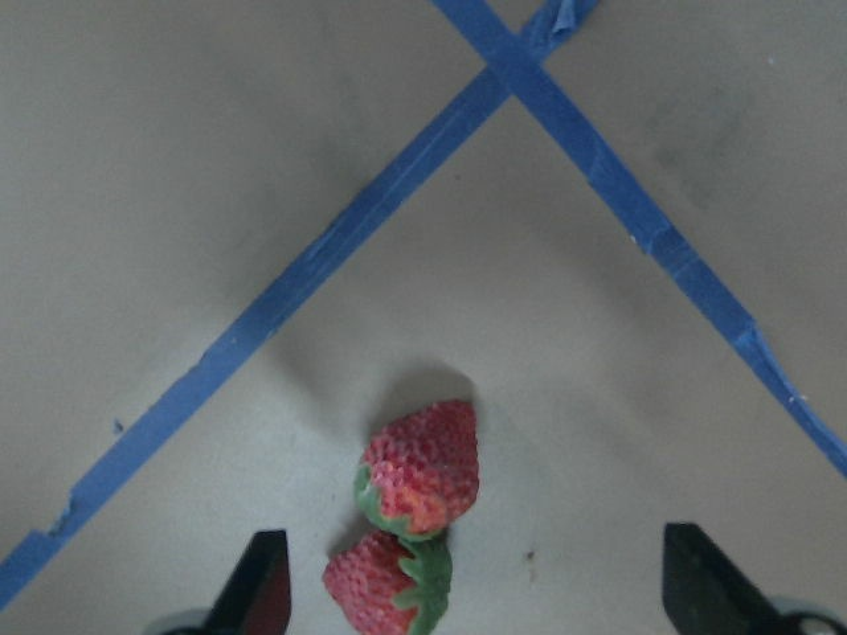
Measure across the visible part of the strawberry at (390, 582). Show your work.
True size ≈ 3.6 cm
Edges: (324, 582), (449, 582)
Size in pixels = 449 − 324 = 125 px
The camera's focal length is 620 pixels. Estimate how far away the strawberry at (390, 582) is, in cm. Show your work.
Distance from the camera = focal length × true size ÷ size in pixels = 620 × 3.6 ÷ 125 = 17.9 cm
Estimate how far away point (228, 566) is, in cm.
18.9
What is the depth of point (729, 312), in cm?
17.8
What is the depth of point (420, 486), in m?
0.157
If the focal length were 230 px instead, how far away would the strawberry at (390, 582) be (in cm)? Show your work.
Distance from the camera = focal length × true size ÷ size in pixels = 230 × 3.6 ÷ 125 = 6.6 cm
